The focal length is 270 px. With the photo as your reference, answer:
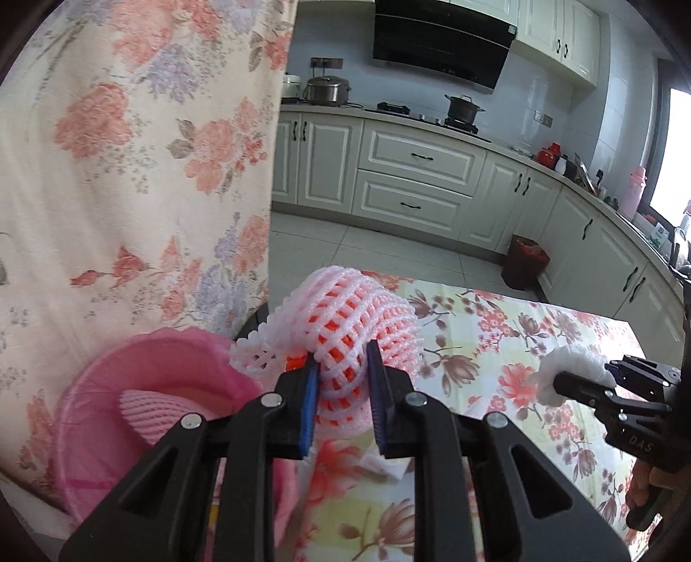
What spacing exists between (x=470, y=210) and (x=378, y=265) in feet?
2.262

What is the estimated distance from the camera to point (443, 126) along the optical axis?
1.277 m

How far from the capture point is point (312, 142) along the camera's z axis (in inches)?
57.35

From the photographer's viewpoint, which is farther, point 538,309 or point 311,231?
point 311,231

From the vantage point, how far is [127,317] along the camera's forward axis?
9.10 inches

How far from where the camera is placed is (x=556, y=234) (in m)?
1.251

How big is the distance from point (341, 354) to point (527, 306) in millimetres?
473

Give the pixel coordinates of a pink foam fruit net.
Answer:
[350, 320]

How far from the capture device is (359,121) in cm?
132.4

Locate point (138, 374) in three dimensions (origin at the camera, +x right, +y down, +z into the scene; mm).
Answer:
(-224, 98, 215)

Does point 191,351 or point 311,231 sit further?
point 311,231

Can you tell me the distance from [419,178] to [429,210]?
21.9 cm

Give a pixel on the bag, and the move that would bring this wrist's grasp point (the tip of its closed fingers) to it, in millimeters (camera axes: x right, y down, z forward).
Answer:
(143,407), offset (-210, 93, 68)

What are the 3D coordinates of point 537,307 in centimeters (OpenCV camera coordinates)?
(37.9, 4.4, 42.1)

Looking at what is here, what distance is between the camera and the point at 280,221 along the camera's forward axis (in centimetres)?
176.8

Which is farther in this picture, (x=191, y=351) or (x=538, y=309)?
(x=538, y=309)

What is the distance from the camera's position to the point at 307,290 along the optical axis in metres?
0.128

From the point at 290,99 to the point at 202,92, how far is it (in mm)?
1620

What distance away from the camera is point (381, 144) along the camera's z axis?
1387 millimetres
